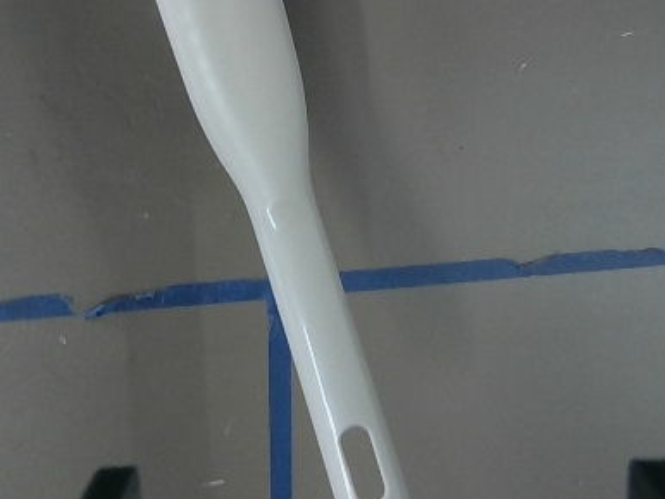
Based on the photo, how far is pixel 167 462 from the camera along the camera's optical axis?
1.157ft

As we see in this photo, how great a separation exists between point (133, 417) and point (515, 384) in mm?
174

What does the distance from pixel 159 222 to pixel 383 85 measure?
0.105 m

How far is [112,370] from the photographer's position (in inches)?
13.13

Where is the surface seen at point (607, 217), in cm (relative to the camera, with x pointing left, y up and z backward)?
(-12.4, 1.4, -36.0)

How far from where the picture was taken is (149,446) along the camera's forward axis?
0.348 metres

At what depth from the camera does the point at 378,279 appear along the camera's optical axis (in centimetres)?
34.5

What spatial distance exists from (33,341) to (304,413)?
0.119 m

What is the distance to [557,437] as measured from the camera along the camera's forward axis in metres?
0.393

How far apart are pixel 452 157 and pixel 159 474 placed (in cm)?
18.6

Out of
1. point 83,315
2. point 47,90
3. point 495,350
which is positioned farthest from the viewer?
point 495,350

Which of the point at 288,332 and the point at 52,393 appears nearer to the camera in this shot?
the point at 288,332

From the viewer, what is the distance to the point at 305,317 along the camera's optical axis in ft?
0.869

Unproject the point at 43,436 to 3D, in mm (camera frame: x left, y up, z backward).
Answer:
(120, -77, -336)

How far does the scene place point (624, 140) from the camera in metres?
0.349

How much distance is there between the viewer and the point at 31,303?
31.7 centimetres

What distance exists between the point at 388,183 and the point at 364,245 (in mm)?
29

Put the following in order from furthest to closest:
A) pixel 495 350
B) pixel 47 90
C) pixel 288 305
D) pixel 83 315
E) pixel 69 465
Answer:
1. pixel 495 350
2. pixel 69 465
3. pixel 83 315
4. pixel 47 90
5. pixel 288 305

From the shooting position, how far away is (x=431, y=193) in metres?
0.338

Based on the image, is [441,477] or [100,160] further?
[441,477]

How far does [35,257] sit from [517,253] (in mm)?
203

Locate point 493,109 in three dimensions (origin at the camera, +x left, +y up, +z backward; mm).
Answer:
(-68, 59, -331)

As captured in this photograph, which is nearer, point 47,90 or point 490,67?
point 47,90
